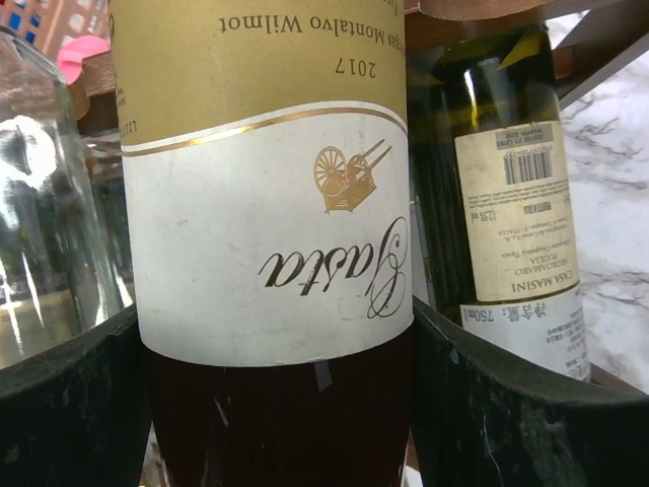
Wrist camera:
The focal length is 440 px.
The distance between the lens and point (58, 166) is 15 cm.
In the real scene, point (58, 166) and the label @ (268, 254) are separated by 11 cm, point to point.
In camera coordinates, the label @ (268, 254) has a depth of 10 cm.
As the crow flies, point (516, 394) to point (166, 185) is 8 cm.
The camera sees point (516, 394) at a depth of 7 cm.
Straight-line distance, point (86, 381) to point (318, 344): 5 cm.
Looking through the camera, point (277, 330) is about 10 cm away.
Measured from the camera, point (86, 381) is 8 cm away.
